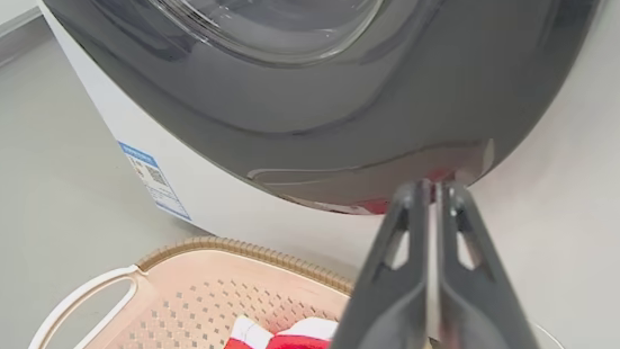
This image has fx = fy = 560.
- If you measured from the camera, would the point at (107, 233) or the point at (499, 43) be closer? Answer in JSON.
- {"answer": "point at (499, 43)"}
- If you measured from the camera, would the point at (95, 114) or the point at (99, 223) be closer? Answer in JSON.
- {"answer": "point at (99, 223)"}
- If you measured from the camera, would the point at (6, 267) or the point at (419, 157) be closer? Answer in JSON.
- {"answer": "point at (419, 157)"}
- In this image, is the point at (245, 62) over 8 inches away from the camera? Answer in JSON.
- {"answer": true}
- how far is the point at (95, 114) from the point at (499, 43) in real life
In inches, please. Answer in JSON.
- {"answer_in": 33.5}
